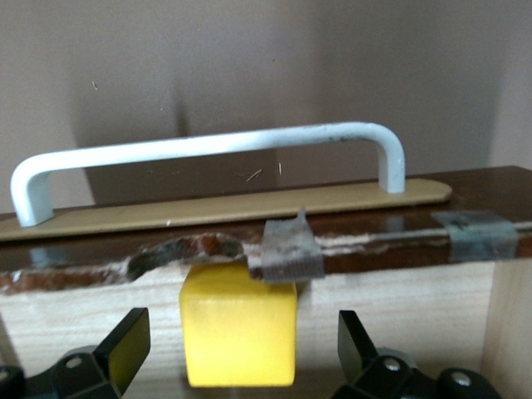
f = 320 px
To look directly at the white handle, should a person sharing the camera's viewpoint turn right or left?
Left
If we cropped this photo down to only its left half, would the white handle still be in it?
Yes
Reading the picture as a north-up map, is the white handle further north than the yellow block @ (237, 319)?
Yes
